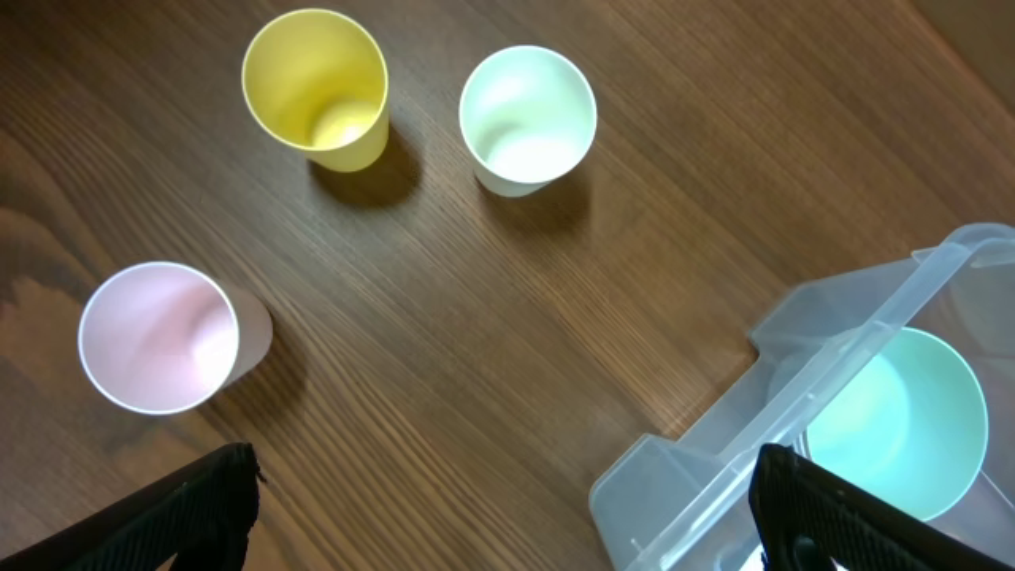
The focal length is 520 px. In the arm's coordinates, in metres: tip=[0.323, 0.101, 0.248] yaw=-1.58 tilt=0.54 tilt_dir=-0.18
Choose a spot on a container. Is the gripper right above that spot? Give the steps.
Container: pixel (968, 267)
Where the gripper would land: (466, 362)
Error right in the image ≈ 0.262 m
Error up in the image ≈ 0.059 m
Image right, in the arm's axes = (cos(yaw), sin(yaw)) = (cos(-1.58), sin(-1.58)) = (-0.009, -1.000)
Image up, in the arm's axes = (-sin(yaw), cos(yaw)) = (1.000, -0.009)
Move = error right × image right + error up × image up = 0.262 × (-0.009, -1.000) + 0.059 × (1.000, -0.009) = (0.057, -0.263) m
Goal = tip + move = (0.323, 0.101) + (0.057, -0.263) = (0.380, -0.162) m
Distance to move = √(0.057² + (-0.263)²) = 0.269 m
Lined up (within 0.02 m)? 0.269 ≥ 0.02, so no
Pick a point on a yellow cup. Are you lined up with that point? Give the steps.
Yellow cup: pixel (314, 70)
Where the gripper would land: (466, 362)
Error right in the image ≈ -0.099 m
Error up in the image ≈ 0.180 m
Image right, in the arm's axes = (cos(yaw), sin(yaw)) = (cos(-1.58), sin(-1.58)) = (-0.009, -1.000)
Image up, in the arm's axes = (-sin(yaw), cos(yaw)) = (1.000, -0.009)
Move = error right × image right + error up × image up = -0.099 × (-0.009, -1.000) + 0.180 × (1.000, -0.009) = (0.181, 0.097) m
Goal = tip + move = (0.323, 0.101) + (0.181, 0.097) = (0.504, 0.198) m
Distance to move = √(0.181² + 0.097²) = 0.205 m
Lined up (within 0.02 m)? 0.205 ≥ 0.02, so no
